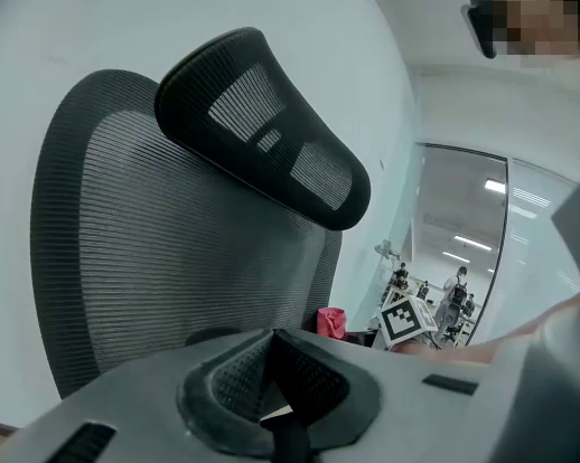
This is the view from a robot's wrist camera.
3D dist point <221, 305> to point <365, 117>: 81.2 centimeters
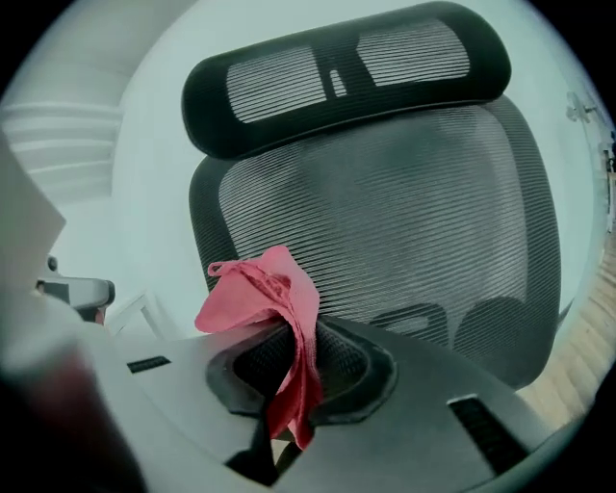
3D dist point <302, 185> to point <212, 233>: 14.0 centimeters
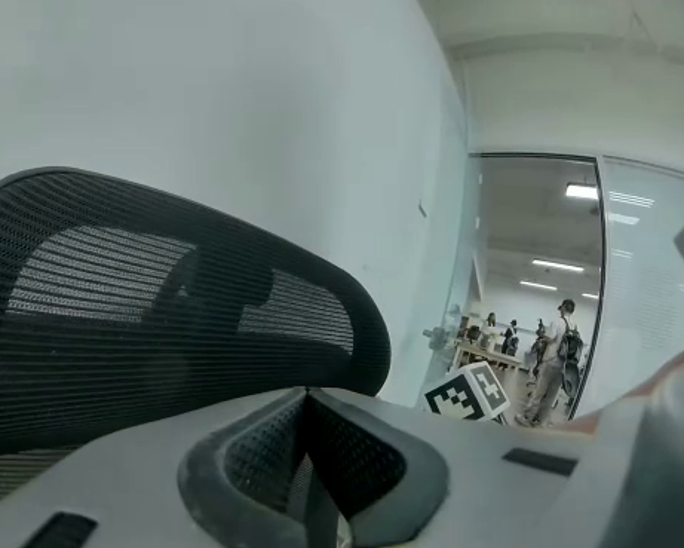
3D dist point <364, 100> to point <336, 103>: 11.2 centimeters
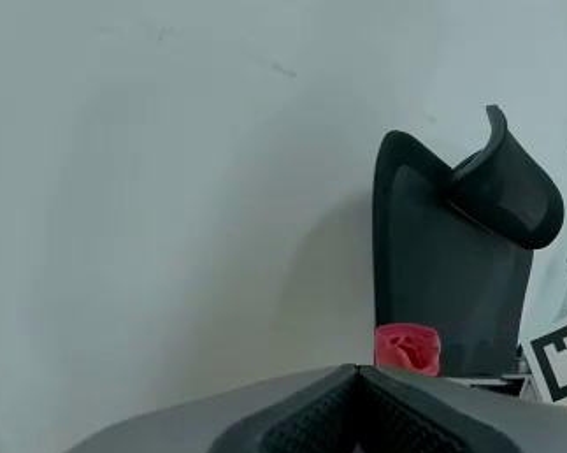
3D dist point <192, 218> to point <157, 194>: 5.3 centimeters
